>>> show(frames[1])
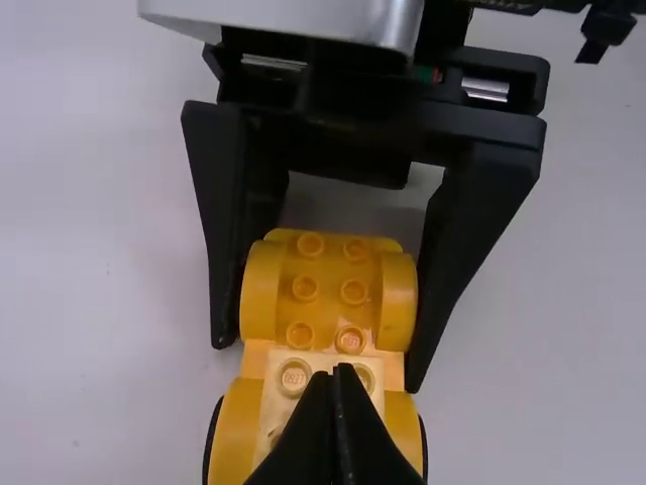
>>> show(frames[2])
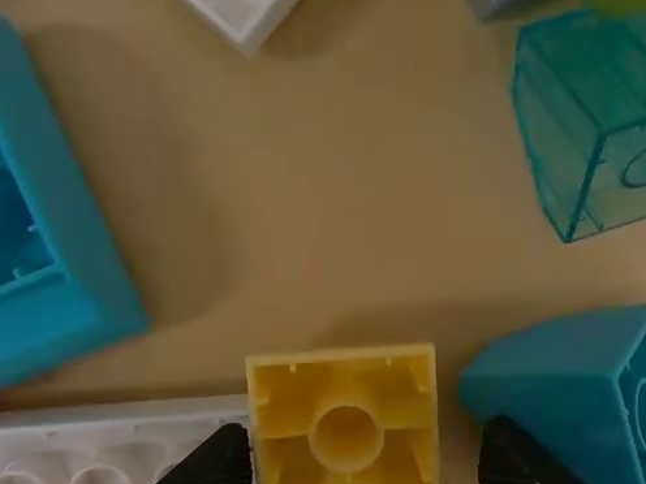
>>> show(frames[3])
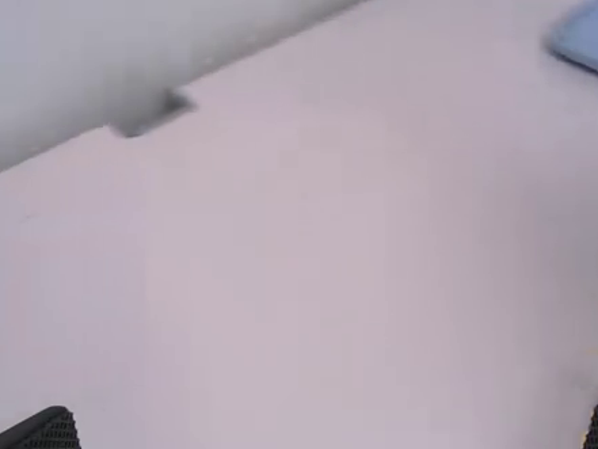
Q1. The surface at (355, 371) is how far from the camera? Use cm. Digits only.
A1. 27.9

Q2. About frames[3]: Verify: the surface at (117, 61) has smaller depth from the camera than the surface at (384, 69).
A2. yes

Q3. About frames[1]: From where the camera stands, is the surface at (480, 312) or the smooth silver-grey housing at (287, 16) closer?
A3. smooth silver-grey housing at (287, 16)

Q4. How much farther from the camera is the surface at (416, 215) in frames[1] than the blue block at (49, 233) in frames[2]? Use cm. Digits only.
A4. 9.3

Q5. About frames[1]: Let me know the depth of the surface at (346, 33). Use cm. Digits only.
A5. 6.9

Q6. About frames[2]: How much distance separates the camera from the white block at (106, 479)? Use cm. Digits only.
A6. 10.4

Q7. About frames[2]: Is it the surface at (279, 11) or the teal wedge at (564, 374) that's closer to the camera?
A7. teal wedge at (564, 374)

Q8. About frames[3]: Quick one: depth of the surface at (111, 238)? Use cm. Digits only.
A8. 33.7

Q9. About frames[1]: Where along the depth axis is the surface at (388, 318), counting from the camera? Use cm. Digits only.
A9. 12.2

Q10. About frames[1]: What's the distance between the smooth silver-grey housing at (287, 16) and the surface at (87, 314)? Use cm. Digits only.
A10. 13.1

